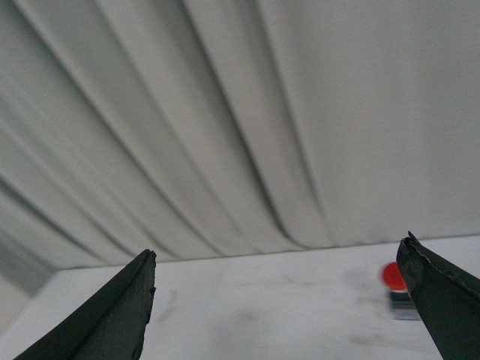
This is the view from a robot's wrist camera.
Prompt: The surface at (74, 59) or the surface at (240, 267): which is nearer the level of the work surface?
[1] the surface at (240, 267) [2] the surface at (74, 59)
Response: 1

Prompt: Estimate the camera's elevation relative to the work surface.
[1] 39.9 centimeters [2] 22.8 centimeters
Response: 1

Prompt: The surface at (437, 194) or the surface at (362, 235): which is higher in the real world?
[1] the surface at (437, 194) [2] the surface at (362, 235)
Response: 1

